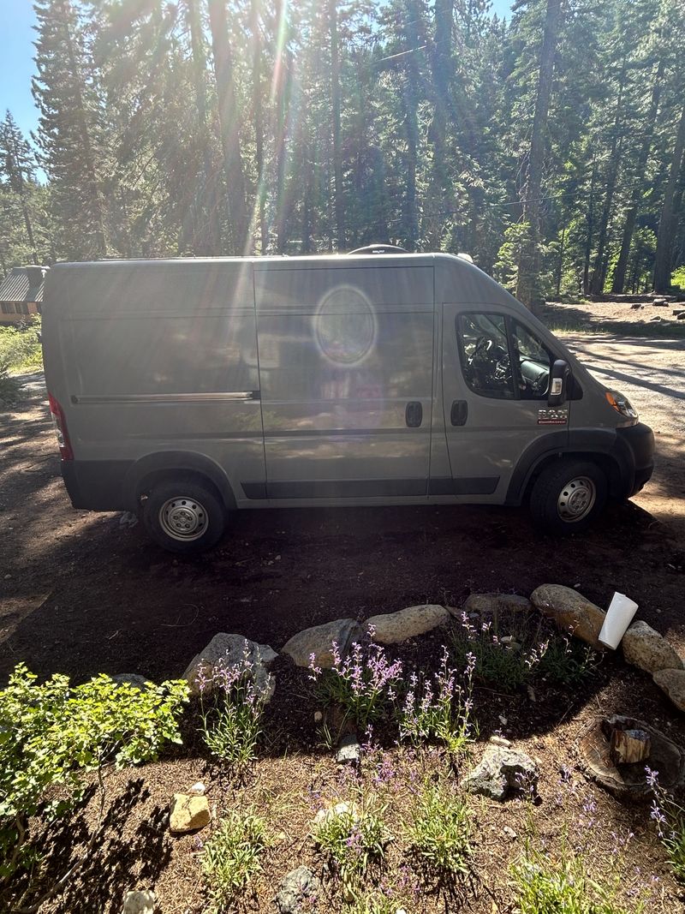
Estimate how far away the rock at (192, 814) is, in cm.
221.1
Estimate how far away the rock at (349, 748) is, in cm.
251.8
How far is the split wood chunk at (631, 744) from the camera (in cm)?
239.5
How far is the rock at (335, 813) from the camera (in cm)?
217.0
